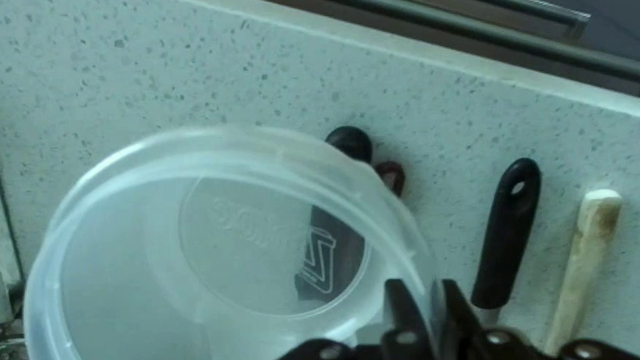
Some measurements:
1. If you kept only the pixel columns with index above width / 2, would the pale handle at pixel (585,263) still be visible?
yes
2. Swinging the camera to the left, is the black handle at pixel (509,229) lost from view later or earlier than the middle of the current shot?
earlier
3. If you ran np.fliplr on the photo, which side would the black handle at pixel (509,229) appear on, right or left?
left
